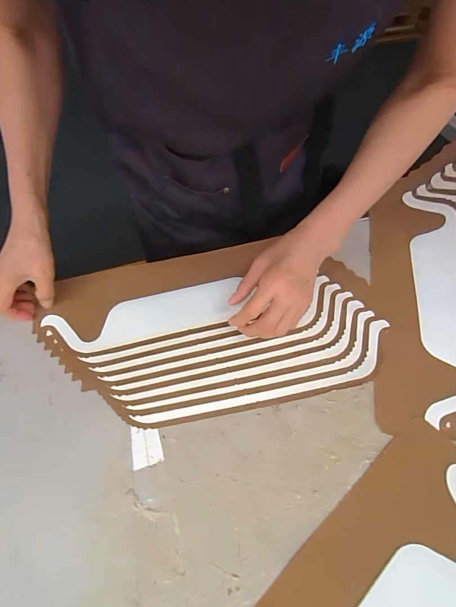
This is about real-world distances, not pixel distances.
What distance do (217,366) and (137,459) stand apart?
13.7cm

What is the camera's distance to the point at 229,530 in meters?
0.32

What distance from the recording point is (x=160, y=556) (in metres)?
0.31

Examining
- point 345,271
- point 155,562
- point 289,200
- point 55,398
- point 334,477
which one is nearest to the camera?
point 155,562

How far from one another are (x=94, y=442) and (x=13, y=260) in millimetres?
236

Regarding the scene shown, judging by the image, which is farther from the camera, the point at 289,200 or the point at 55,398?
the point at 289,200

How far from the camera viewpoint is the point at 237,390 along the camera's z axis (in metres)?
0.40

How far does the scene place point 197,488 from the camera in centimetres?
34.3

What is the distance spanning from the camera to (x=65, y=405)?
39.3cm

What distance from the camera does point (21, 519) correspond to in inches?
13.15

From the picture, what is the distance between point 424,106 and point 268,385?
344 mm

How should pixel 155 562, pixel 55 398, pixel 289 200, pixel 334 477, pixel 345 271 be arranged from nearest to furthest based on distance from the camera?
pixel 155 562 → pixel 334 477 → pixel 55 398 → pixel 345 271 → pixel 289 200

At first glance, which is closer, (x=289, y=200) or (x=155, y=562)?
(x=155, y=562)

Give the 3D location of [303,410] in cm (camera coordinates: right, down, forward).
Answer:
(8.8, 12.5, 38.1)

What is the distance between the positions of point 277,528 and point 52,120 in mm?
517

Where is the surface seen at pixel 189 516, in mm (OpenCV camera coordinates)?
(-39, 216, 329)

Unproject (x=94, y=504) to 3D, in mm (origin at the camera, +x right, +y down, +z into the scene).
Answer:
(-139, 209, 336)

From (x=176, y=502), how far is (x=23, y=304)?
12.92 inches

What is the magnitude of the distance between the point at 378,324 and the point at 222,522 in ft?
0.99

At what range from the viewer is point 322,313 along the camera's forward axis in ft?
1.45

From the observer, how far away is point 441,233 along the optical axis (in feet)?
1.66

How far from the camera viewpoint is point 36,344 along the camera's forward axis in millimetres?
434
